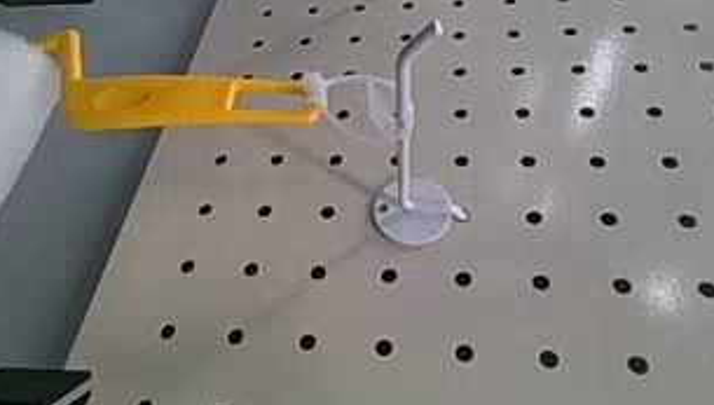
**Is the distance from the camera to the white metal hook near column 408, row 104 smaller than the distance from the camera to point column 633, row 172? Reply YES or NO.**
YES.

